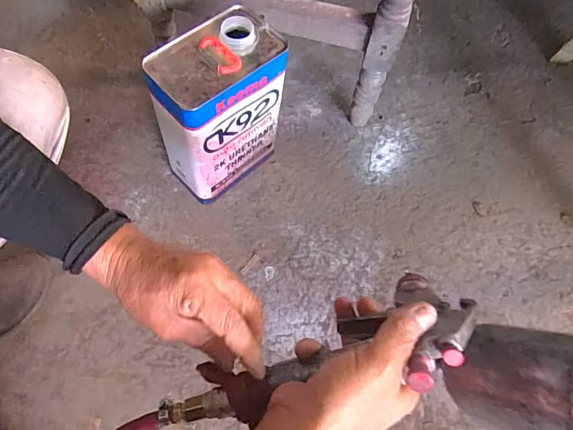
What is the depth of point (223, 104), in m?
0.549
